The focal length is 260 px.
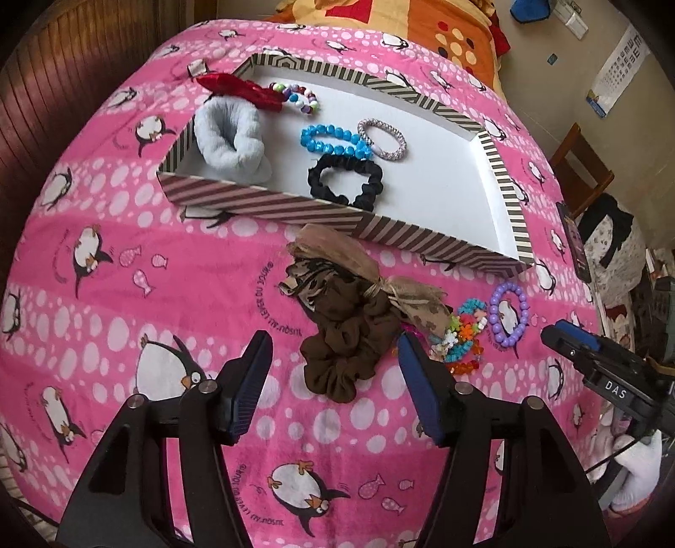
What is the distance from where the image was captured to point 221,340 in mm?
148

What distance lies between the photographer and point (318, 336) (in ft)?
0.498

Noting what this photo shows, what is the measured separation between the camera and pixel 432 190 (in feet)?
0.802

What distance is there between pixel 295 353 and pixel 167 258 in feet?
0.362

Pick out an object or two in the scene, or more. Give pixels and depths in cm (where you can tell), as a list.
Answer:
- multicolour bracelet [295, 96]
- blue bead bracelet [333, 141]
- wooden chair [581, 168]
- black scrunchie [345, 181]: 21.6 cm
- silver band [382, 139]
- tan bow [337, 252]: 15.2 cm

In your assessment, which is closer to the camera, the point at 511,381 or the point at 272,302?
the point at 272,302

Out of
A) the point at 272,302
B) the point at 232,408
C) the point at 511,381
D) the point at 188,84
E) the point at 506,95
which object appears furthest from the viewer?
the point at 506,95

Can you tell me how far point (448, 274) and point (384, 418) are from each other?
132 millimetres

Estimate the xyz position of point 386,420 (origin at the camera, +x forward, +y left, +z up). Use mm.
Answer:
(155, -36, -98)

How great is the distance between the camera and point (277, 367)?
15.2 centimetres

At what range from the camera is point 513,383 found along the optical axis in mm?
192

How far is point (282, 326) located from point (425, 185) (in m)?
0.195

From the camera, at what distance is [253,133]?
158 millimetres

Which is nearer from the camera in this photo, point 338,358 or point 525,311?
point 338,358

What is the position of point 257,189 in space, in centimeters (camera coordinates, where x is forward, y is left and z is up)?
(15.0, 4.7, 5.4)

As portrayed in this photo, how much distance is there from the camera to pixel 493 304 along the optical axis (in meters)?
0.211

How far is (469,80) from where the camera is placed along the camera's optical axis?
0.363 metres

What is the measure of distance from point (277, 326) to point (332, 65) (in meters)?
0.304
